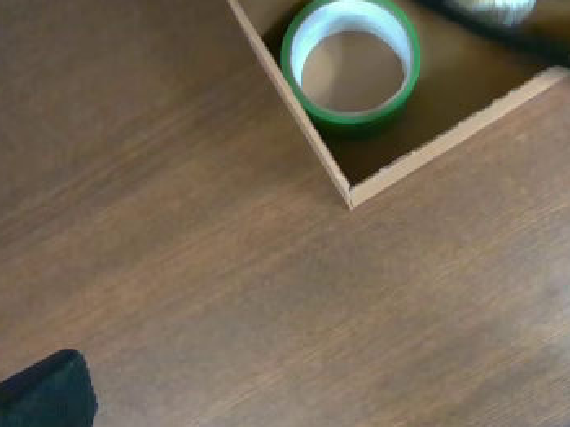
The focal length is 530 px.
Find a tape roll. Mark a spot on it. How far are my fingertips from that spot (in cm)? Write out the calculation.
Where the fingertips would meet: at (351, 375), depth ≈ 9.5 cm
Tape roll: at (349, 10), depth ≈ 36.1 cm
Forward = object depth − fingertip depth = 36.1 − 9.5 = 26.6 cm
Right of the fingertips ≈ -0.4 cm
Down from the fingertips ≈ -15.5 cm
Total distance = √(forward² + right² + down²) = √(26.6² + (-0.4)² + (-15.5)²) = 30.8 cm
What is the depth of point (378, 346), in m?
0.367
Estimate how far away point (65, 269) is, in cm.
37.7
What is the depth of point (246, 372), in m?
0.367
